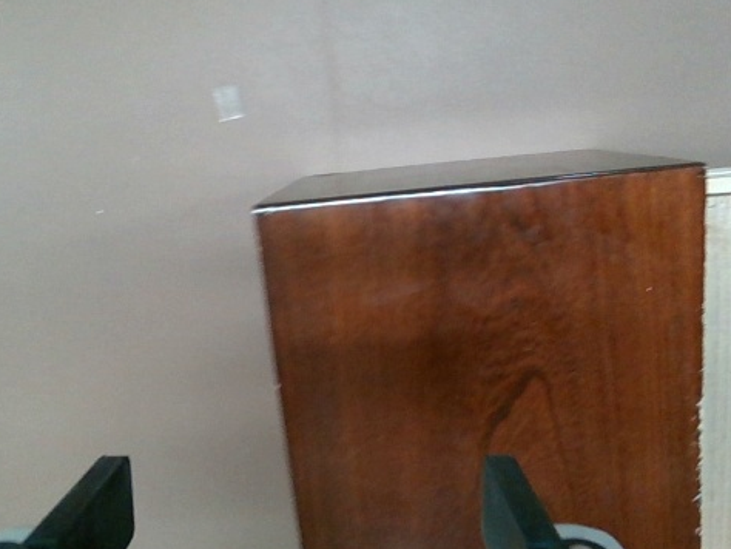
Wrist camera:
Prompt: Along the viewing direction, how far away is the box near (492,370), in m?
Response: approx. 0.37 metres

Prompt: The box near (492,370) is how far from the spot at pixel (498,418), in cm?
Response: approx. 3 centimetres

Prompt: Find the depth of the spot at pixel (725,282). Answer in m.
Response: approx. 0.43 metres

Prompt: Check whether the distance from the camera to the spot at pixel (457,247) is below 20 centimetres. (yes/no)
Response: no

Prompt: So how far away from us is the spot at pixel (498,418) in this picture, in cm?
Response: approx. 37 centimetres

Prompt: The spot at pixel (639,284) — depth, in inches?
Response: approx. 14 inches

